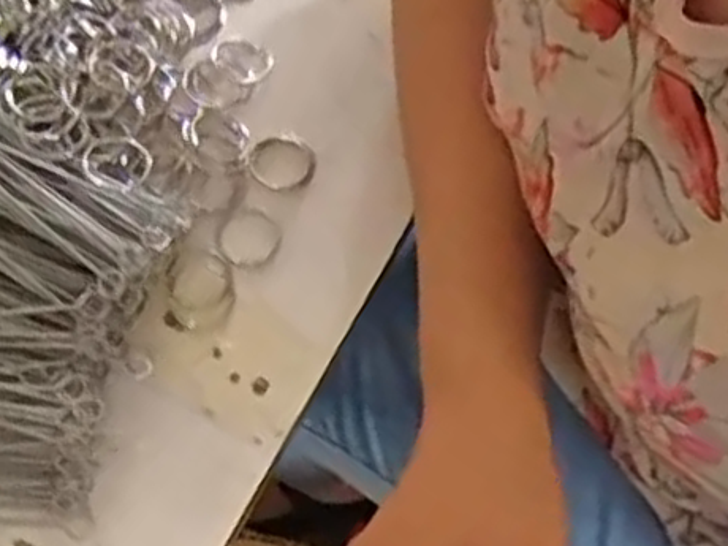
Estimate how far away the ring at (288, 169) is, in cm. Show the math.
Opposite edges: (245, 163), (316, 163)
Actual size: about 2.8 cm
Apparent size = 316 - 245 = 71 px
Focal length: about 1080 px
Distance from the camera = focal length * actual size / apparent size = 1080 * 2.8 / 71 = 42.6 cm
